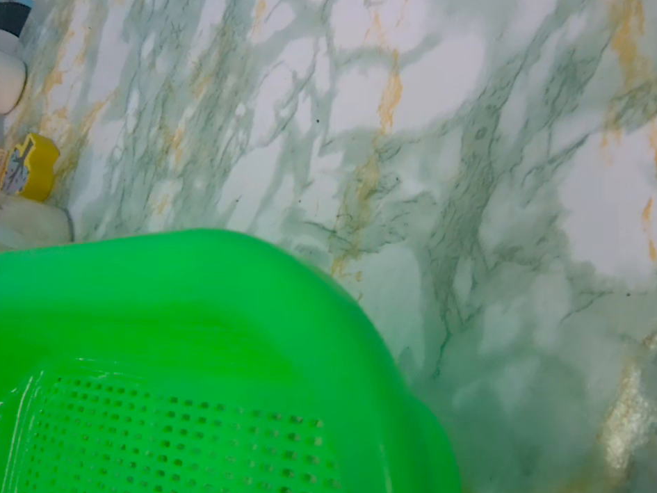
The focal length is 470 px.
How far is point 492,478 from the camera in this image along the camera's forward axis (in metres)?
0.143

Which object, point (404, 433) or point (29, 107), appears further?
point (29, 107)

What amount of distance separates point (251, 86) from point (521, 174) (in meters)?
0.166

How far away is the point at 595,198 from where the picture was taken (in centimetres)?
14.1

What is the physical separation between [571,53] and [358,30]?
105 millimetres

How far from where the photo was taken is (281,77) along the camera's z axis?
10.08 inches

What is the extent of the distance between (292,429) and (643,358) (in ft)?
0.450

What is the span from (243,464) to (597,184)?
0.590 ft

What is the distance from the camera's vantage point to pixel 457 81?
18.6 centimetres

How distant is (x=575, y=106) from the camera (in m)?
0.152

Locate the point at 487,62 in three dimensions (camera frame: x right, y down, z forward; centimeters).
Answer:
(6.4, -6.8, 17.9)

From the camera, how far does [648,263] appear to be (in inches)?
4.99

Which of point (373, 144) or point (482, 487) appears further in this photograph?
point (373, 144)

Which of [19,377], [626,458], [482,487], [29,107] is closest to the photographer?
[626,458]

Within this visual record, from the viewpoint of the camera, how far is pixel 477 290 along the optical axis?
16.0 cm

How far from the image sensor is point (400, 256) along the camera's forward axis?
0.604 ft

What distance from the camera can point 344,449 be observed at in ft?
0.248

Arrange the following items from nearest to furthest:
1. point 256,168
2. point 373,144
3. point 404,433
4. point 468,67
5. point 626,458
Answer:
1. point 404,433
2. point 626,458
3. point 468,67
4. point 373,144
5. point 256,168

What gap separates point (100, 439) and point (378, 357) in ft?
0.824

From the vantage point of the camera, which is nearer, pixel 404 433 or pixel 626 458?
pixel 404 433

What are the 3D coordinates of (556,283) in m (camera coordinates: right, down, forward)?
(0.076, 0.011, 0.143)

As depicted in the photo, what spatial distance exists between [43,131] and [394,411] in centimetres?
43.2

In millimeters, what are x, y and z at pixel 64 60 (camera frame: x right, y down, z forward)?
(-206, -139, 430)
